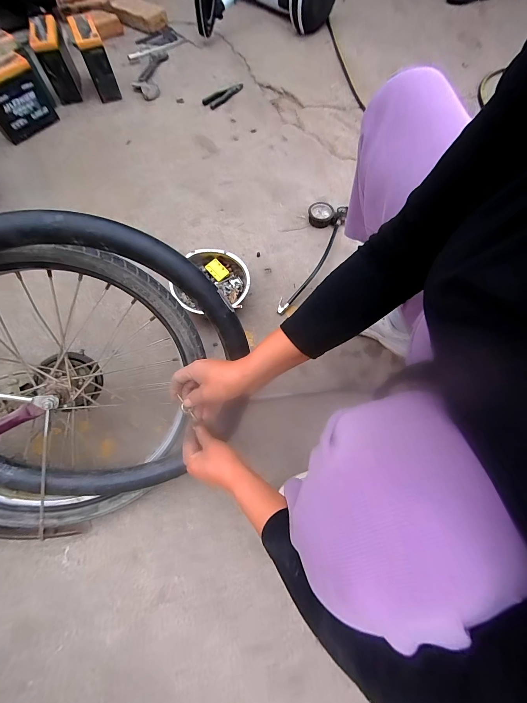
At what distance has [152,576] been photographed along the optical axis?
1.772ft

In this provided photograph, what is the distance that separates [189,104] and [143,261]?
99.6 centimetres

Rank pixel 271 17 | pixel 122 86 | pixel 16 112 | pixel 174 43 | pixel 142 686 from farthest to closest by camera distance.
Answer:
1. pixel 271 17
2. pixel 174 43
3. pixel 122 86
4. pixel 16 112
5. pixel 142 686

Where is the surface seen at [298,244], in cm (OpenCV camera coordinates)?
(9.8, -30.4, 82.3)

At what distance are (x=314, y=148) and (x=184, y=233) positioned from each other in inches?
22.20

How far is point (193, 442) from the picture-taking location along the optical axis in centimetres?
49.1

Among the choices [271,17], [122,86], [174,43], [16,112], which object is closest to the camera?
[16,112]

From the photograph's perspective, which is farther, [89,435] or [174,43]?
[174,43]

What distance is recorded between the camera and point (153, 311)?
1.566 feet

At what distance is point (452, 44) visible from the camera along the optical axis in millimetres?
1387

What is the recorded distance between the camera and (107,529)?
1.821 feet

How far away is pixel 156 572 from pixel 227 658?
7.10 inches

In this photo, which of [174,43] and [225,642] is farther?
[174,43]

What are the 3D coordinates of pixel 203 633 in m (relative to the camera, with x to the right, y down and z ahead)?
(-0.104, 0.484, 0.517)

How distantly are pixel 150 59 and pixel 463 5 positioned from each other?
1496 millimetres

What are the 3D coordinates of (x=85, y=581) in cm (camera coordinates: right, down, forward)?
(-31.9, 41.0, 52.9)

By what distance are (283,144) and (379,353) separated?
0.782 metres

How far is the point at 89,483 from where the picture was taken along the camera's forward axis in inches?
19.23

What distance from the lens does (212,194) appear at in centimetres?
86.8

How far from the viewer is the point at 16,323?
714mm

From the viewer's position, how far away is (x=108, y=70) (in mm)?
951

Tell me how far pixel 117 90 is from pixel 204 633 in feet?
5.008

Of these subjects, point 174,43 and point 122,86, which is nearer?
point 122,86
